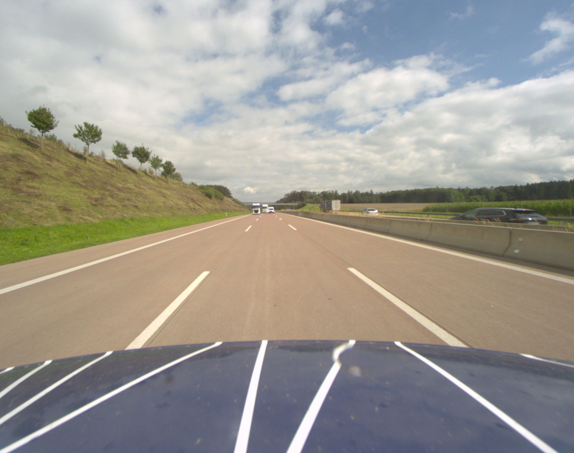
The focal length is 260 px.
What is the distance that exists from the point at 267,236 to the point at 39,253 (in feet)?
34.5

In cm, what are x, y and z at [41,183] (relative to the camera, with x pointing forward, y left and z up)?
(1904, 1990, 350)

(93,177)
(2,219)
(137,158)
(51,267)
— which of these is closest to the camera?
(51,267)

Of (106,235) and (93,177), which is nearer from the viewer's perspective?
(106,235)

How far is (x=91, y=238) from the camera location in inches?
581

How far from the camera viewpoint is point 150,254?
9.65 meters

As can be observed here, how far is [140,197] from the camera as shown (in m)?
33.2

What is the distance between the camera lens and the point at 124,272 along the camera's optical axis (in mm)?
6985

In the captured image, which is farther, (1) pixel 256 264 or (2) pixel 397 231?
(2) pixel 397 231

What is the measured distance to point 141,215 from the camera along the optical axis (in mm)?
27097

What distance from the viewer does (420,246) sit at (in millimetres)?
10900

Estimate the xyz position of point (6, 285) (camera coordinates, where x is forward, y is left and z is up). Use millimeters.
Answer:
(5755, 6787, -1434)

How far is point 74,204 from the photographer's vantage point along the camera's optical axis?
1929 cm

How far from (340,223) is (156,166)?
46.3m

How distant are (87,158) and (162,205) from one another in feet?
40.5

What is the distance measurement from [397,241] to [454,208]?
59.6 m

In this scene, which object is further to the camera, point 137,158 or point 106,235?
point 137,158

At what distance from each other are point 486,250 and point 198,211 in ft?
156

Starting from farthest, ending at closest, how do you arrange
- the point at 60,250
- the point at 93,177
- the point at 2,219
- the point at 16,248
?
1. the point at 93,177
2. the point at 2,219
3. the point at 16,248
4. the point at 60,250

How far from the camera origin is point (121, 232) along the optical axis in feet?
61.8

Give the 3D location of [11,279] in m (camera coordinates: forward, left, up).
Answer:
(6.28, 7.26, -1.40)

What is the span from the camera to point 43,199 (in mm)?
16952

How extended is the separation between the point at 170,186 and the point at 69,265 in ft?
178
